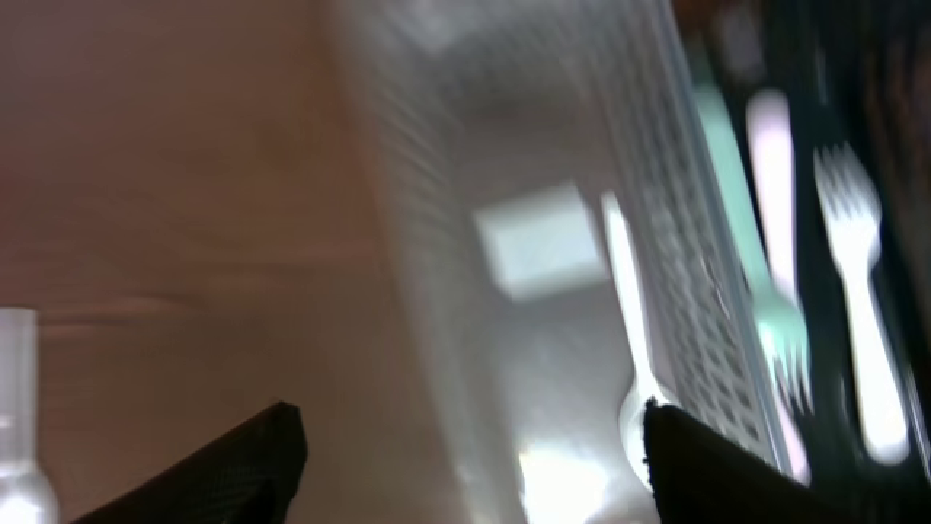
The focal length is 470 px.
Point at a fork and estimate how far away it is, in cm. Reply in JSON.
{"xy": [851, 211], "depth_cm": 24.7}
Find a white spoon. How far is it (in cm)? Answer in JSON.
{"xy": [648, 390], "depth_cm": 27.2}
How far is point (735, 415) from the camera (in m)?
0.221
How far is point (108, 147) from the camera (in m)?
0.302
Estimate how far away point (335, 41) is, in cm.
28.6
